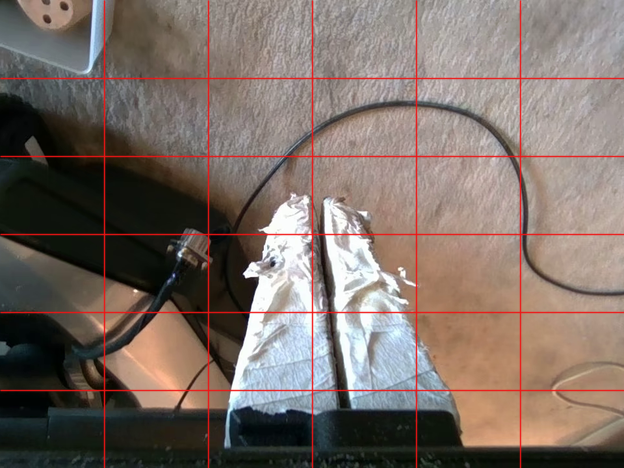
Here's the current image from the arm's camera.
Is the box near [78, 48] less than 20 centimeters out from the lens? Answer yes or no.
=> No.
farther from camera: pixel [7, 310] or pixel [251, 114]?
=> pixel [251, 114]
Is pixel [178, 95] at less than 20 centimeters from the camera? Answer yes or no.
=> No.
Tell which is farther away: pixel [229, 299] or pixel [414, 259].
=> pixel [414, 259]
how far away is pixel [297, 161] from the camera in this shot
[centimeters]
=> 53
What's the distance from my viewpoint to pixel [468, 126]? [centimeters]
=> 50
